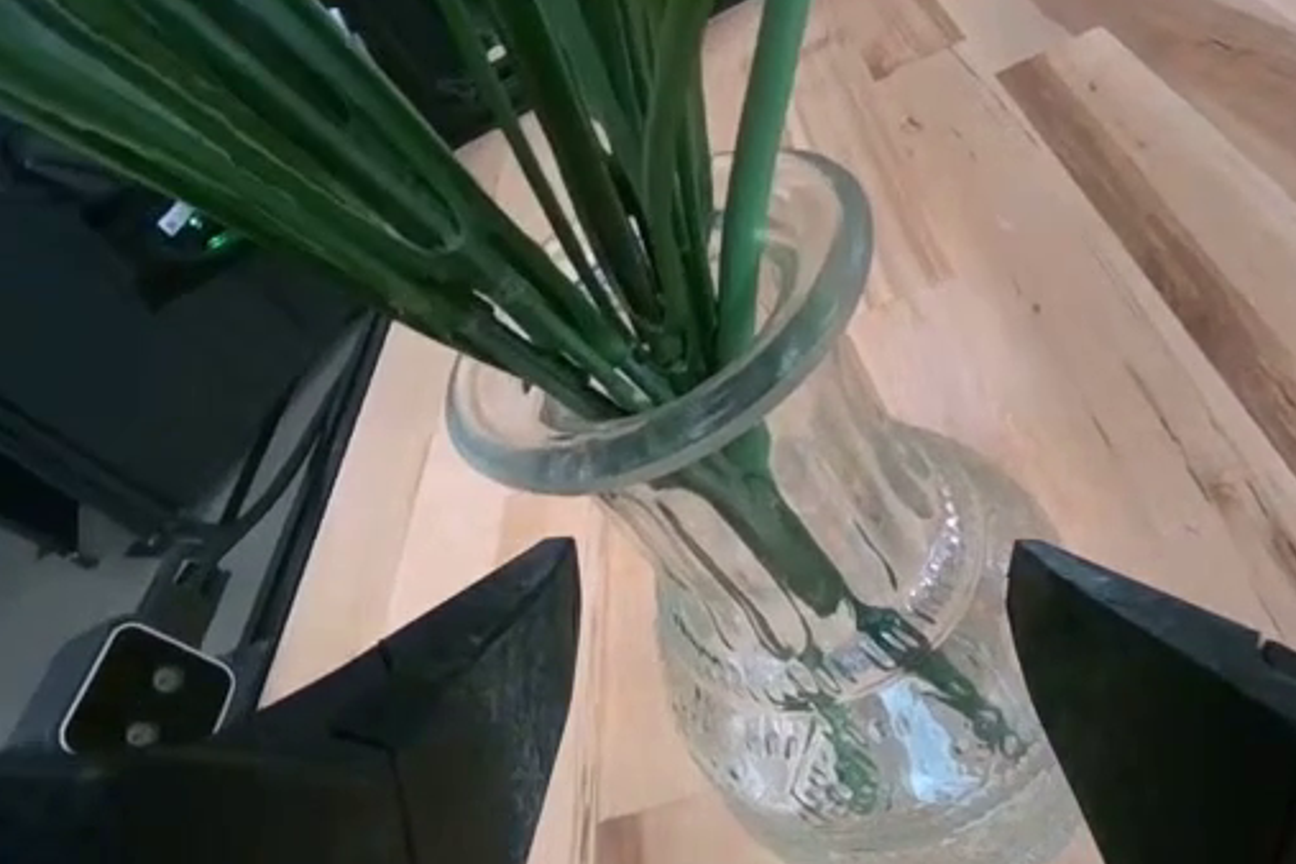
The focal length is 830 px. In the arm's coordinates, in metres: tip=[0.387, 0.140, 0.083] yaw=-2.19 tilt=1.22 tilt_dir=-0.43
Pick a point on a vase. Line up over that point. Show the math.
Vase: at (903, 806)
Where the gripper would land: (974, 785)
Gap right in the image ≈ -0.014 m
Gap up in the image ≈ -0.003 m
Image right, in the arm's axes = (cos(yaw), sin(yaw)) = (cos(-2.19), sin(-2.19)) = (-0.580, -0.814)
Image up, in the arm's axes = (-sin(yaw), cos(yaw)) = (0.814, -0.580)
Move = gap right * image right + gap up * image up = -0.014 * (-0.580, -0.814) + (-0.003) * (0.814, -0.580) = (0.006, 0.013) m
Goal = tip + move = (0.387, 0.140) + (0.006, 0.013) = (0.393, 0.153) m
Distance to move = sqrt(0.006^2 + 0.013^2) = 0.014 m
Lined up already (within 0.02 m)? 0.014 < 0.02, so yes
